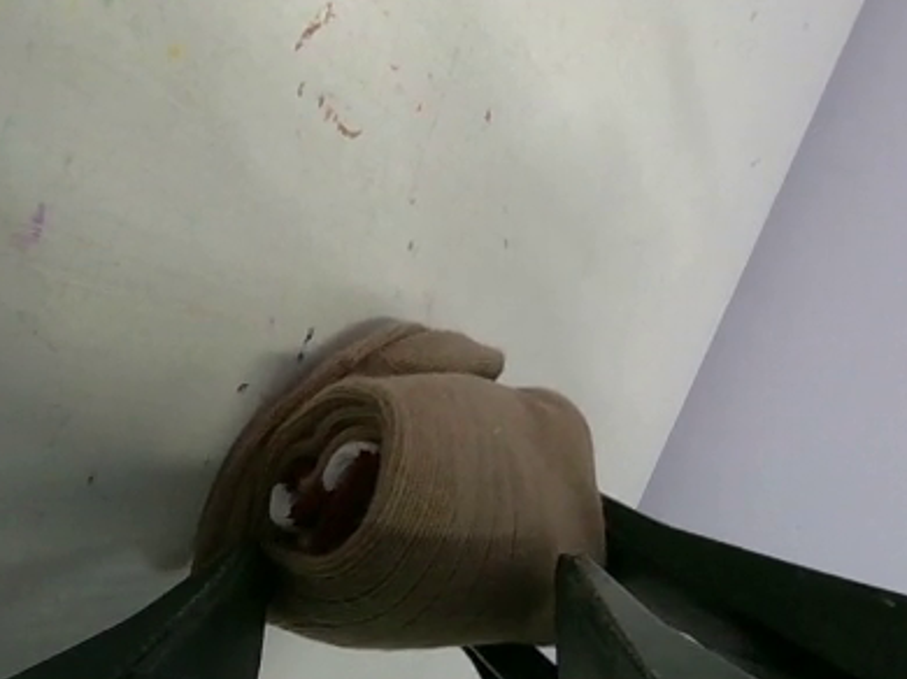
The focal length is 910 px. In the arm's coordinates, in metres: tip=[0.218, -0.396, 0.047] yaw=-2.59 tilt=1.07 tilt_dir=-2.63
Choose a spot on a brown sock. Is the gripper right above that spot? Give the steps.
Brown sock: at (429, 547)
Spot straight below the gripper: (341, 535)
Offset right in the picture ≈ 0.000 m
Offset up in the picture ≈ 0.010 m
Picture right, in the arm's axes = (cos(yaw), sin(yaw)) = (cos(-2.59), sin(-2.59)) = (-0.852, -0.524)
Picture up, in the arm's axes = (-sin(yaw), cos(yaw)) = (0.524, -0.852)
Move = offset right × picture right + offset up × picture up = 0.000 × (-0.852, -0.524) + 0.010 × (0.524, -0.852) = (0.005, -0.009) m
Goal = tip + move = (0.218, -0.396) + (0.005, -0.009) = (0.223, -0.405) m
Distance to move = √(0.005² + (-0.009)²) = 0.010 m
Lined up (within 0.02 m)? 0.010 < 0.02, so yes
